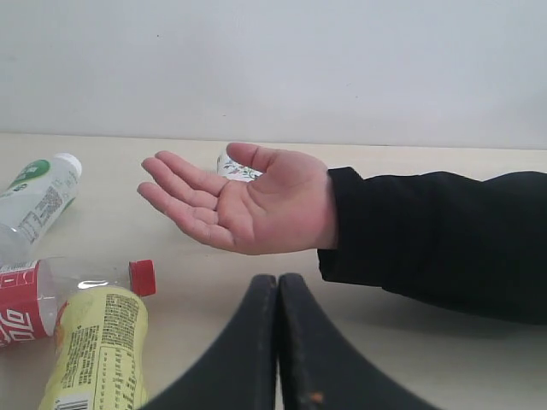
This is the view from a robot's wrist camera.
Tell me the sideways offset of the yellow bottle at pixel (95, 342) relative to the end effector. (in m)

0.113 metres left, more or less.

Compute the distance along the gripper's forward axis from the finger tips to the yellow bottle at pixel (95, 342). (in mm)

120 millimetres more.

